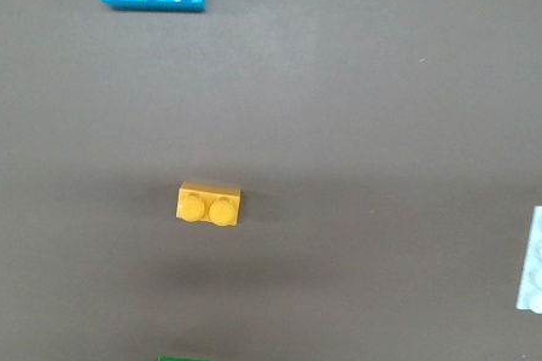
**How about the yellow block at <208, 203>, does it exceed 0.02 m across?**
Yes

